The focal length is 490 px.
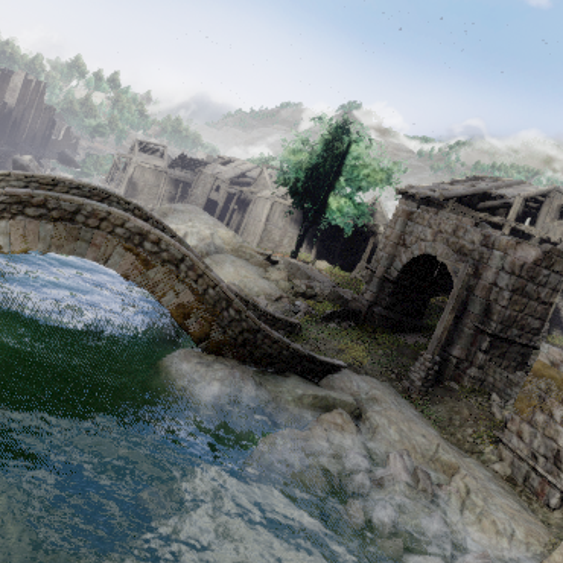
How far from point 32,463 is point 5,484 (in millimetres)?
815

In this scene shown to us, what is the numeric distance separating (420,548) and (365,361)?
8792mm

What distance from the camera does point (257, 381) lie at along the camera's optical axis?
1608cm

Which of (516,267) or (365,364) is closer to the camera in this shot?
(516,267)

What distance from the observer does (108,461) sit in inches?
458

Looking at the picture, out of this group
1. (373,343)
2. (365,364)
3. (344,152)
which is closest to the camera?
(365,364)

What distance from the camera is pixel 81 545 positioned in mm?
9318

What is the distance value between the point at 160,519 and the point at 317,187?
3274 cm

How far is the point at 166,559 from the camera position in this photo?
9.76 meters

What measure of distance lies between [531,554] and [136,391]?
10564mm

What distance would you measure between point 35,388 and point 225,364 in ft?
18.2

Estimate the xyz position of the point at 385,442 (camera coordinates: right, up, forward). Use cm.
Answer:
(295, -455, 1553)

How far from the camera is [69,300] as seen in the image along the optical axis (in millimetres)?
19916

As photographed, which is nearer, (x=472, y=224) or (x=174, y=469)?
(x=174, y=469)

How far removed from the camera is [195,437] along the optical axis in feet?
45.0

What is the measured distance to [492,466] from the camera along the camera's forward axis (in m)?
15.5

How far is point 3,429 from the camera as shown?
439 inches

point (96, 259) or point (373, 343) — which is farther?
point (373, 343)

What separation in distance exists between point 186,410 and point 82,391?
2.96 metres

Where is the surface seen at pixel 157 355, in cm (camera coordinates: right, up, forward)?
(-415, -235, 1630)

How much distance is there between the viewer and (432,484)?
1404 centimetres

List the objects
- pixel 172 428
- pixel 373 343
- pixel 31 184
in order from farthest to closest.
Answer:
pixel 373 343 → pixel 31 184 → pixel 172 428

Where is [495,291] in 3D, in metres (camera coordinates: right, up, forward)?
(7.98, -0.21, 19.54)
